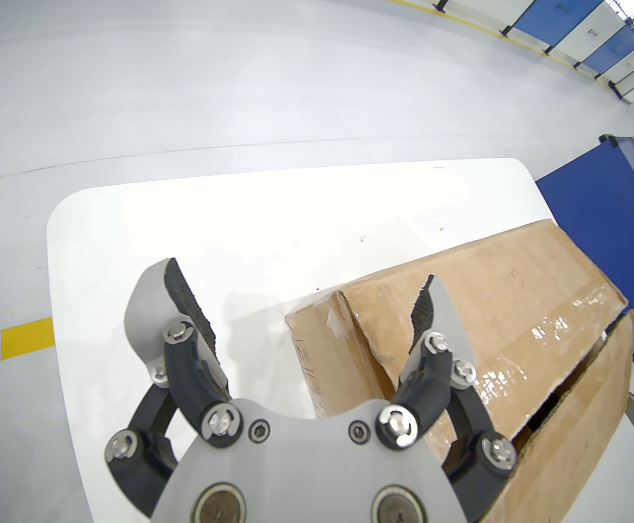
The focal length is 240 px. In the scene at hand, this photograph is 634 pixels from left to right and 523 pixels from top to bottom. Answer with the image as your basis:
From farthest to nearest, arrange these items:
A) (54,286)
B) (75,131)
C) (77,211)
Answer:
(75,131)
(77,211)
(54,286)

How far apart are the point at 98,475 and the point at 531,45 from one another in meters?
5.95

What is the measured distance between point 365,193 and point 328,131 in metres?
1.16

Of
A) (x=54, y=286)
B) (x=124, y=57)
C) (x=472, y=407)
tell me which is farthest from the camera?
(x=124, y=57)

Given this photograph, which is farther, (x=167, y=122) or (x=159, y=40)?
(x=159, y=40)

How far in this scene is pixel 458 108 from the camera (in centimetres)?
190.6

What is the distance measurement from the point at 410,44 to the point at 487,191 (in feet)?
7.91

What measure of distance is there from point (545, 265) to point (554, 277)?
14 mm

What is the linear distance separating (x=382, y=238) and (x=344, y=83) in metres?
1.65

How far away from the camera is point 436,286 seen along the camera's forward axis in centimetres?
10.8

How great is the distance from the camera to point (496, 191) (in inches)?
20.89

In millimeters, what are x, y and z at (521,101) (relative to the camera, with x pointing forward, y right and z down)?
(2423, 2376, -1829)

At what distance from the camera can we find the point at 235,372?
0.26 metres

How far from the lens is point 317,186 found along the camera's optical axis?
376mm

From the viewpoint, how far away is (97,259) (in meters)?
0.25

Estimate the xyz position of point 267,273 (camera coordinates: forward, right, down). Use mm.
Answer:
(309, -52, 10)

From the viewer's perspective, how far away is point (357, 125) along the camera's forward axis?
1452mm

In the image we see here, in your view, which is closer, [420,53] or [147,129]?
[147,129]

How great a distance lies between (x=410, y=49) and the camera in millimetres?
1976

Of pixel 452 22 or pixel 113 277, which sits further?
pixel 452 22

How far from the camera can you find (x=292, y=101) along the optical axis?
1.35 m

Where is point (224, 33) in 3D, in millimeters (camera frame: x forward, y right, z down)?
(1351, -508, -1411)

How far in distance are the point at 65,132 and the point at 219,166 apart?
64.7cm
